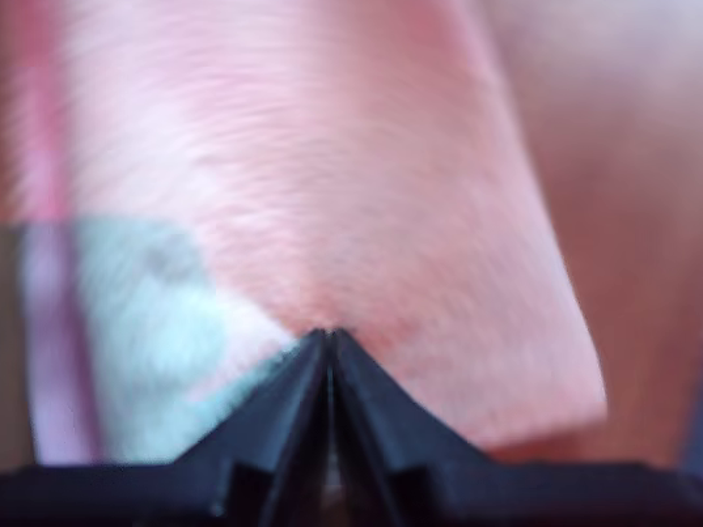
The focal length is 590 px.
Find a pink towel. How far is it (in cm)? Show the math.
Location: (263, 131)
Edge pixels: (20, 190), (524, 154)
Size in the image = √((524 - 20)² + (190 - 154)²) = 505 px
True size ≈ 12.9 cm
Distance from the camera = focal length × true size / size in the image = 590 × 12.9 / 505 = 15.1 cm
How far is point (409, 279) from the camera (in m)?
0.14
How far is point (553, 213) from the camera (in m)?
0.17
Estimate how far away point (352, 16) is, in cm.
16.4
